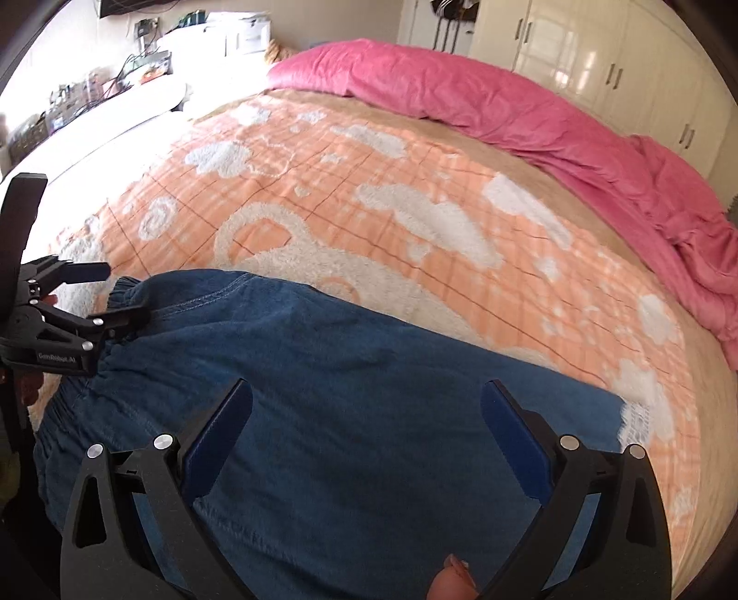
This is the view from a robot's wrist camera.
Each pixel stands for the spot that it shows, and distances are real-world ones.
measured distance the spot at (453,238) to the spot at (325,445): 0.231 m.
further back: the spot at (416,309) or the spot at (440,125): The spot at (440,125).
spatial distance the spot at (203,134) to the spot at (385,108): 0.425 m.
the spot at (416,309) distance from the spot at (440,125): 0.556 m.
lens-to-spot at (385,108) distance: 0.572 m.
